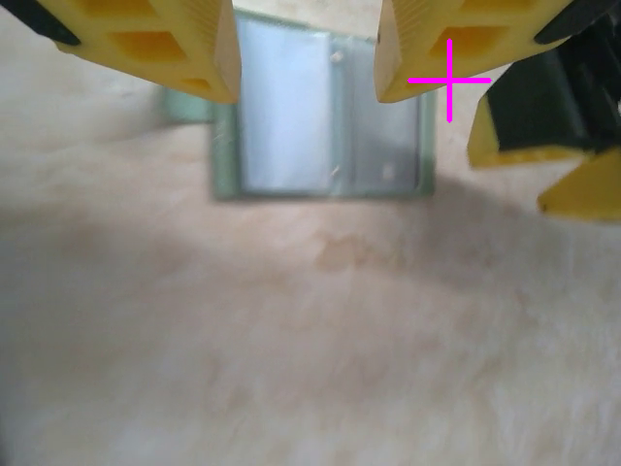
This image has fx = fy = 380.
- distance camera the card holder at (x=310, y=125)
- The card holder at (x=310, y=125) sits 0.238 m from the camera.
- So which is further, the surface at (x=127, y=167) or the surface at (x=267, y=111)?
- Of the pair the surface at (x=127, y=167) and the surface at (x=267, y=111), the one farther out is the surface at (x=267, y=111).
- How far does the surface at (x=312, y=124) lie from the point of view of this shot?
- The surface at (x=312, y=124) lies at roughly 0.239 m from the camera.
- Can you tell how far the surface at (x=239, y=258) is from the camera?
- Along the camera's viewing axis, the surface at (x=239, y=258) is 0.224 m out.
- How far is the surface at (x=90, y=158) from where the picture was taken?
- In this image, the depth of the surface at (x=90, y=158) is roughly 0.186 m.
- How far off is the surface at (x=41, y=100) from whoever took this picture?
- The camera sees the surface at (x=41, y=100) at a depth of 0.175 m.
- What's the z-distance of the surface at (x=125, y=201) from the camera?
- The estimated depth of the surface at (x=125, y=201) from the camera is 0.194 m.
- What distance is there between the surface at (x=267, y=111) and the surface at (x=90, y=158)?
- The distance separating the surface at (x=267, y=111) and the surface at (x=90, y=158) is roughly 0.098 m.
